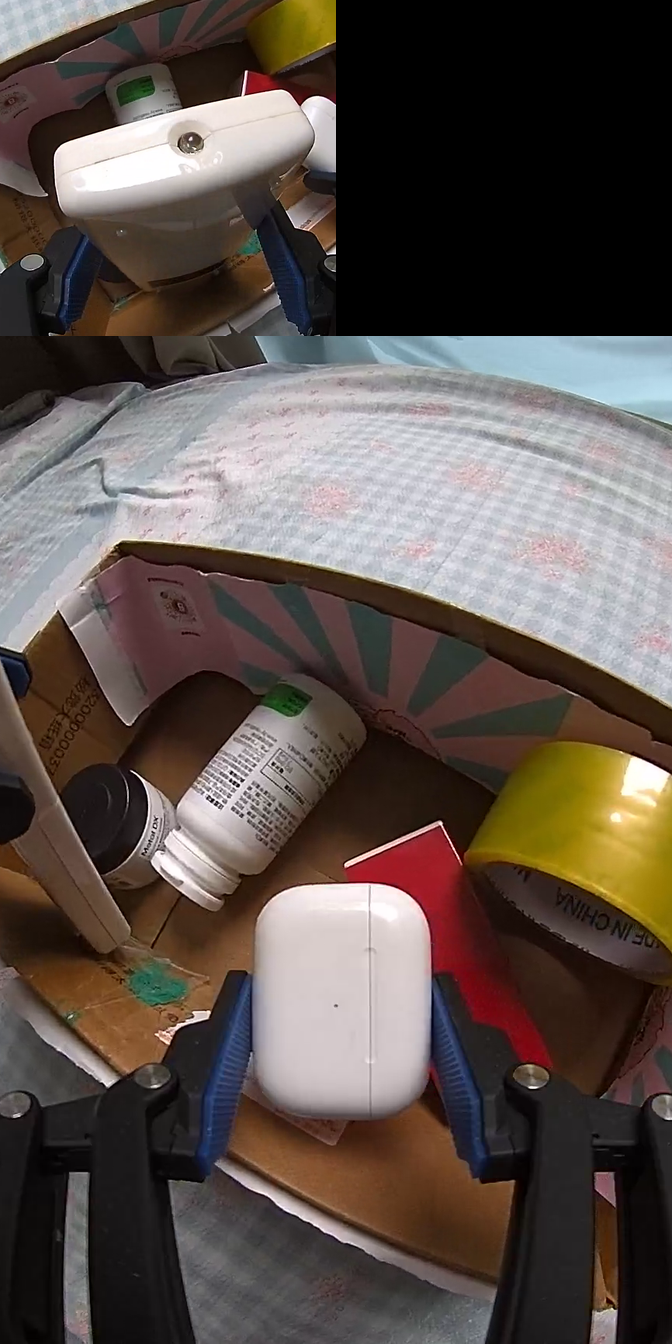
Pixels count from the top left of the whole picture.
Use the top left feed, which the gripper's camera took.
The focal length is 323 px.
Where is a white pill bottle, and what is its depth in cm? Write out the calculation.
Location: (139, 93)
Endpoints: (109, 101), (174, 83)
Apparent size = sqrt((174 - 109)**2 + (101 - 83)**2) = 67 px
Real size ~ 4.8 cm
Distance = focal length * real size / apparent size = 323 * 4.8 / 67 = 23.1 cm
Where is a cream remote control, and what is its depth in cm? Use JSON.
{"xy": [181, 166], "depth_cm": 6.9}
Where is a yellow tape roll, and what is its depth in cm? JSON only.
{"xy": [306, 25], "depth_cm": 20.9}
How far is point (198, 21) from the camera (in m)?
0.21
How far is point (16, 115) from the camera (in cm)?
19.4
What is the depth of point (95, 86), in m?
0.22
